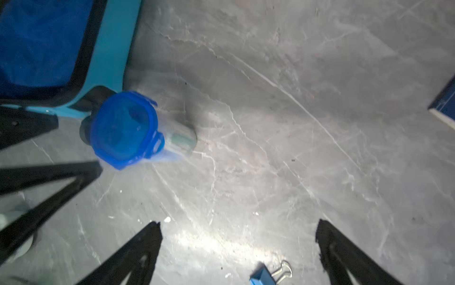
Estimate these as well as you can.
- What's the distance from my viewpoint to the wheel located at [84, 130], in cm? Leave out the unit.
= 30.4
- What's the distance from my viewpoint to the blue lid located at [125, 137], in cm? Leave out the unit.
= 19.3
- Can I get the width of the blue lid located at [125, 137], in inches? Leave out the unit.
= 3.4
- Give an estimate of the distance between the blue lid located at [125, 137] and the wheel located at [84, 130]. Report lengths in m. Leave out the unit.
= 0.192
